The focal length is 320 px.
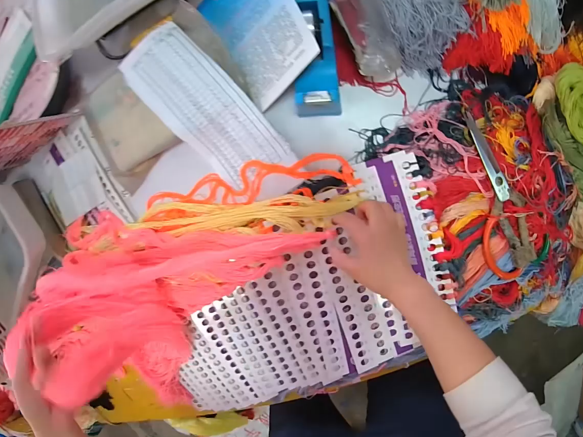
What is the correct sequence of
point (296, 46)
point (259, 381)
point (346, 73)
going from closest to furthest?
point (296, 46) < point (346, 73) < point (259, 381)

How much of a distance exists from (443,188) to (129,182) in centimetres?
44.3

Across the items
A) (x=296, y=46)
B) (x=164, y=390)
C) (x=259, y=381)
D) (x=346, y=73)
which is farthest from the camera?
(x=164, y=390)

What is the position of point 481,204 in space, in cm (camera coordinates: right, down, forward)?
(24.6, -2.2, 35.7)

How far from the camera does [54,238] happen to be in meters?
0.47

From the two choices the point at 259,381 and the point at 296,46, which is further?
the point at 259,381

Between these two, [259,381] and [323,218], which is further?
[259,381]

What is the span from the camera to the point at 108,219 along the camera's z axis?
1.479 ft

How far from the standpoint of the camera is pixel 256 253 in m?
0.40

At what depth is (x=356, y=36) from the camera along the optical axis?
0.34 m

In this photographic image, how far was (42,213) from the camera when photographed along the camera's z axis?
469mm

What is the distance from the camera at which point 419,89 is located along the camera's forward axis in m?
0.38

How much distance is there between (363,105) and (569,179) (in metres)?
0.30

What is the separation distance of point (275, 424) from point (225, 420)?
0.61 meters

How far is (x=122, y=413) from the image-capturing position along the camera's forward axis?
1.905 feet

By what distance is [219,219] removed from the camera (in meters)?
0.43

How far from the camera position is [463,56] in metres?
0.32

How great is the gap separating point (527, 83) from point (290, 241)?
400 mm

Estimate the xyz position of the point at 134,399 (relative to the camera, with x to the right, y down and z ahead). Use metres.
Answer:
(-0.356, 0.404, 0.563)

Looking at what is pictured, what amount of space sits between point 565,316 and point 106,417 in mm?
1043

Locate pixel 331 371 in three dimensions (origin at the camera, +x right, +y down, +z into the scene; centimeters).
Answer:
(5.5, 20.6, 39.0)

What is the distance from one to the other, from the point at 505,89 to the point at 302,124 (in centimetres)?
30.0

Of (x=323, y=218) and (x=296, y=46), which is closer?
(x=296, y=46)
